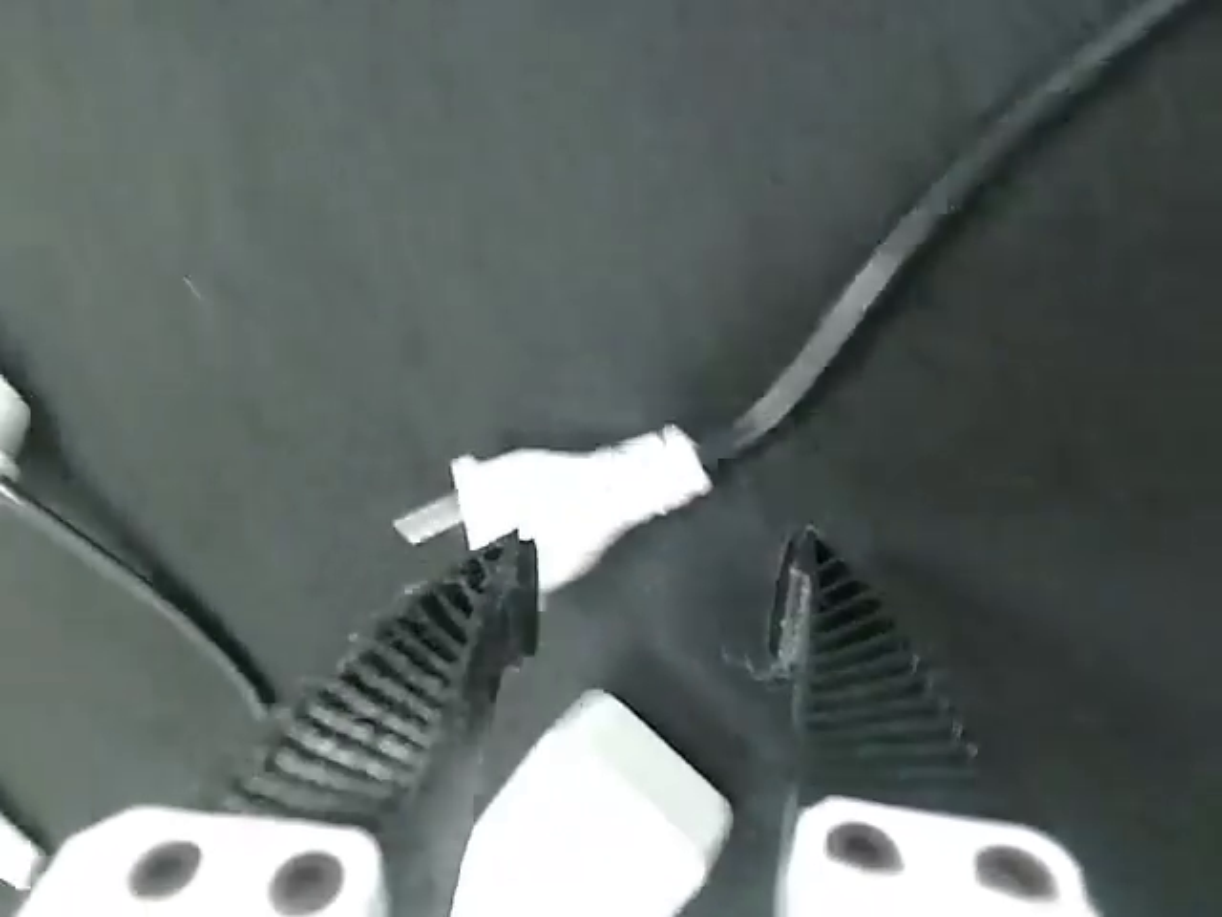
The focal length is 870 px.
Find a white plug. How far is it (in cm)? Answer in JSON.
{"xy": [569, 501], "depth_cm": 15.1}
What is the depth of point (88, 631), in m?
0.199
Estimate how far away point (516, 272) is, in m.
0.152
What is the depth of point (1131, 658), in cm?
12.6
